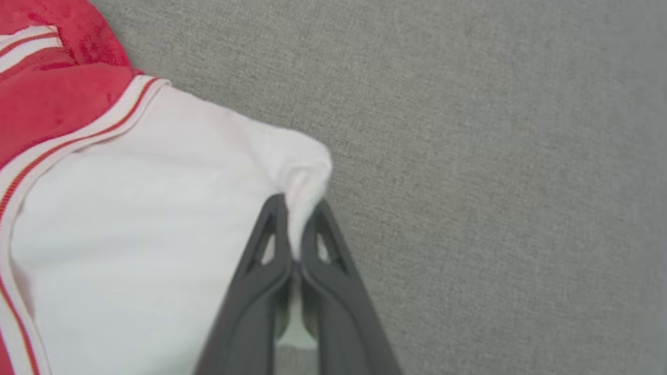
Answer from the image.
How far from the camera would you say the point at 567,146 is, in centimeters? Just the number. 28.1
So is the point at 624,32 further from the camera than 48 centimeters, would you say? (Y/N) N
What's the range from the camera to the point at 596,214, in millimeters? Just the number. 277
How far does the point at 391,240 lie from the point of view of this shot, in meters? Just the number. 0.238
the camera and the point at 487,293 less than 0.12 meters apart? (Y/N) N
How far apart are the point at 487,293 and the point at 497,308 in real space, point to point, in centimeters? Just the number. 0.9
